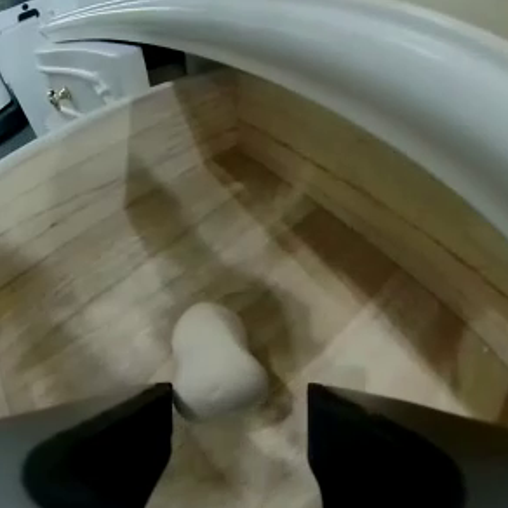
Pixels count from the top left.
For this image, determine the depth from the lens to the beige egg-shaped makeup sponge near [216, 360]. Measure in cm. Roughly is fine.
10
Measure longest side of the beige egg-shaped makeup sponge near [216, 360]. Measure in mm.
48
